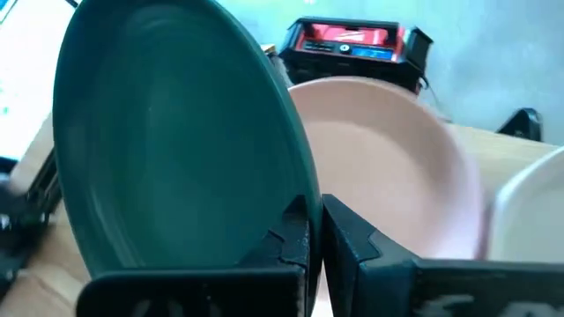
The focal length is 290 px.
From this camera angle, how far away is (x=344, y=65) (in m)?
1.050

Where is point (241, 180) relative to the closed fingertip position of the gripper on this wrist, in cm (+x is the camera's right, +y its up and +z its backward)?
(-3.3, 0.8, -2.7)

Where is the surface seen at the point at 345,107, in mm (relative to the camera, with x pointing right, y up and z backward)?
(51, 45, -250)

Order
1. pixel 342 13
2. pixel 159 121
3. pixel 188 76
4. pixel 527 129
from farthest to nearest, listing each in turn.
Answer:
pixel 342 13
pixel 527 129
pixel 159 121
pixel 188 76

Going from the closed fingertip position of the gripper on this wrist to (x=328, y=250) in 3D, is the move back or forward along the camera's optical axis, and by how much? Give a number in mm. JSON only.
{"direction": "back", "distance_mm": 24}

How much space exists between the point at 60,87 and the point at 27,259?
561mm

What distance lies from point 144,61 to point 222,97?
60mm

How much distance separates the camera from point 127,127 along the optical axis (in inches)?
6.94

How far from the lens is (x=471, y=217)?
211 millimetres

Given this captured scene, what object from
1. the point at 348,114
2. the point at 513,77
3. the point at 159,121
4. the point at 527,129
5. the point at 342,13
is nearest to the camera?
the point at 159,121

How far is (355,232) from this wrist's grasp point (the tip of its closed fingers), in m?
0.036

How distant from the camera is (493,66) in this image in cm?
123.4

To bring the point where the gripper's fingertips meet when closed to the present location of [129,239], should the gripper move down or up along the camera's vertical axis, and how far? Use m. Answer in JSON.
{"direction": "down", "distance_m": 0.033}

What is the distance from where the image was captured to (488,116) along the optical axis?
1174 millimetres

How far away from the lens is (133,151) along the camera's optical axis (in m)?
0.178

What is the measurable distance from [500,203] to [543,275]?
0.608 feet

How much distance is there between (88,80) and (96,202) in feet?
0.255

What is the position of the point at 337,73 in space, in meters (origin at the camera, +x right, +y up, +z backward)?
(0.191, 0.329, -1.099)

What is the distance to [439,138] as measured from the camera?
22.3 cm

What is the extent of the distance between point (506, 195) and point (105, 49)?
0.261 m

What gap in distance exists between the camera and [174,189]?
16.4 centimetres

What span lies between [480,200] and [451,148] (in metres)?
0.044

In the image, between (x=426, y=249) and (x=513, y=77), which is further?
(x=513, y=77)

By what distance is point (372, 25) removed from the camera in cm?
96.4

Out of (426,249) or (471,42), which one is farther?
(471,42)

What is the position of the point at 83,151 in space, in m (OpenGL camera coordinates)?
(-0.132, 0.004, -0.183)

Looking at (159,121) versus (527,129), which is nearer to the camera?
(159,121)
